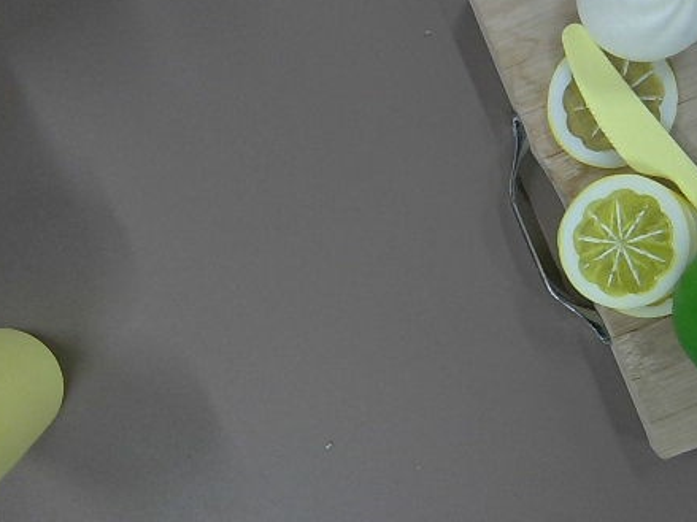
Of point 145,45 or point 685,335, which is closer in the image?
point 685,335

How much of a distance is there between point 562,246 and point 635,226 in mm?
33

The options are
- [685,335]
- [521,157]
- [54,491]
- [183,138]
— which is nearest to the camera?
[685,335]

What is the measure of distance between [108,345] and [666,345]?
26.8cm

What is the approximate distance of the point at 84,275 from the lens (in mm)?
374

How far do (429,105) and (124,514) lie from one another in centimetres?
25.4

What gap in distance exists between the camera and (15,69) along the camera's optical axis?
0.363 m

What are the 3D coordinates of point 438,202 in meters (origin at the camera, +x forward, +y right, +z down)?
(0.352, 0.043, -0.028)

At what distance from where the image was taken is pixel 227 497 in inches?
15.05

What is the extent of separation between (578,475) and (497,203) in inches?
5.54

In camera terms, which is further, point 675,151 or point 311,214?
point 311,214

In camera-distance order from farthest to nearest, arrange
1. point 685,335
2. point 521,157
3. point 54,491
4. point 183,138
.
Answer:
point 54,491, point 183,138, point 521,157, point 685,335

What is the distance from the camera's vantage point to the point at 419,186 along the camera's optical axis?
1.154 feet

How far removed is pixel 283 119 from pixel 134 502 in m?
0.206

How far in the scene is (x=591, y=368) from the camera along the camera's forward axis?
0.356 metres

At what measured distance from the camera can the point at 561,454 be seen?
363 mm

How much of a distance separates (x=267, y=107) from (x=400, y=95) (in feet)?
0.210

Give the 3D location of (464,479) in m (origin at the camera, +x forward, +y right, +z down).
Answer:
(0.369, 0.058, 0.109)

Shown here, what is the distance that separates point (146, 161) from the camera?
0.363 metres

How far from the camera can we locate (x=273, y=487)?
0.379 meters

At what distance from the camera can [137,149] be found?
0.363m

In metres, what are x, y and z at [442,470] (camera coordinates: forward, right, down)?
(0.370, 0.047, 0.104)
